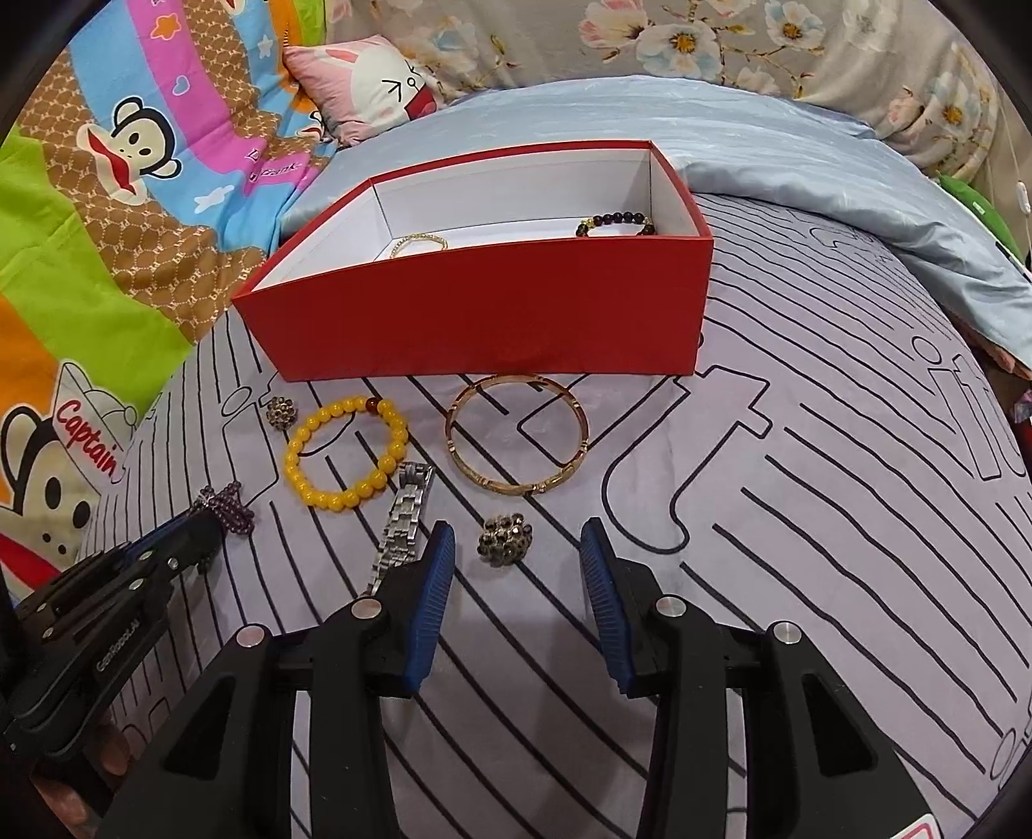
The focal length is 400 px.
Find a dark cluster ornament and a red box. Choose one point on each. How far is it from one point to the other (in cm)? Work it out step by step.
Dark cluster ornament: at (505, 548), depth ≈ 12.4 cm
Red box: at (489, 310), depth ≈ 15.2 cm
Offset in the image plane ≈ 8.6 cm
Depth offset = 15.2 − 12.4 = 2.8 cm
Total distance = √(offset in the image plane² + depth offset²) = √(8.6² + 2.8²) = 9.0 cm
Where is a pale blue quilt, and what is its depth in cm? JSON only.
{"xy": [774, 154], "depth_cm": 29.9}
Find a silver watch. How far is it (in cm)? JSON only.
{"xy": [404, 523], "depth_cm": 13.9}
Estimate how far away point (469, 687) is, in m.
0.106
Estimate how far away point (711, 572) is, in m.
0.114
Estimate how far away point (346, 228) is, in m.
0.254
